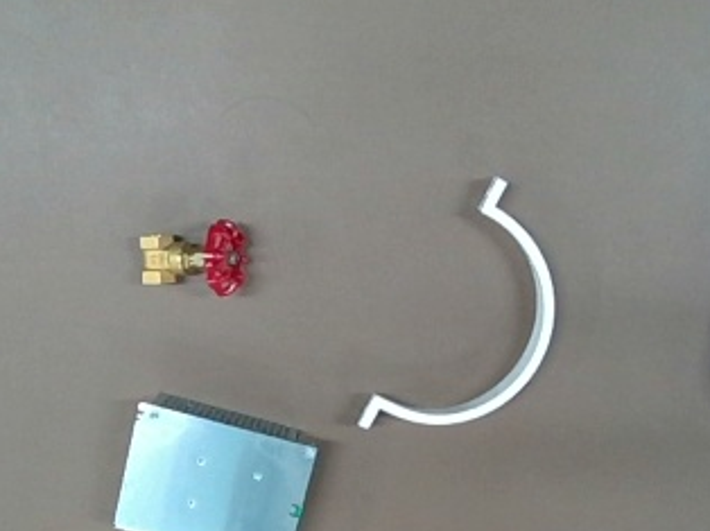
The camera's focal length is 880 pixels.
**Question:** Compute the depth of point [299, 493] in camera coordinates. I need it in m.
**Answer:** Around 0.609 m.

**Question:** So how far is point [491, 432] from point [299, 493]? I need it in m.
**Answer:** Around 0.150 m.

**Question:** Need depth of point [491, 432] from the camera. I need it in m.
**Answer:** Around 0.644 m.

**Question:** Point [331, 247] — depth? I need it in m.
**Answer:** Around 0.632 m.

**Question:** Tell me the distance between the camera and point [473, 25]. I need it in m.
**Answer:** Around 0.619 m.

**Question:** Point [78, 328] is how far from the camera? I need it in m.
**Answer:** Around 0.638 m.

**Question:** How far off is point [575, 233] from whoever took this picture? I need it in m.
**Answer:** Around 0.631 m.

**Question:** Estimate the distance between the camera and point [141, 3]. I need it in m.
**Answer:** Around 0.618 m.

